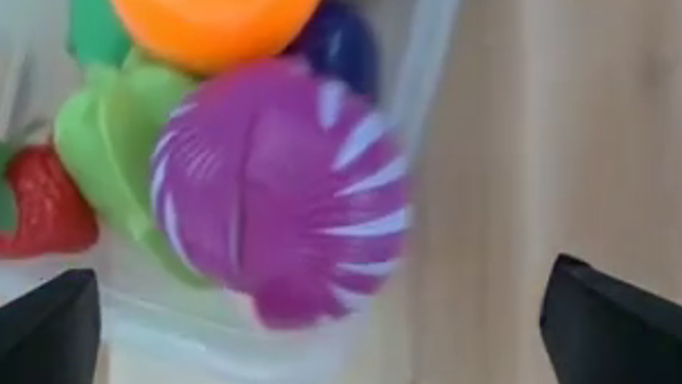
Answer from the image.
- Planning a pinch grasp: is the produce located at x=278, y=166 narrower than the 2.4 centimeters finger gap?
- No.
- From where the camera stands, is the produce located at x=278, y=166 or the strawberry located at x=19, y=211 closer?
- Closer: the produce
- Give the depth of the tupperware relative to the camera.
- About 24 centimeters from the camera.
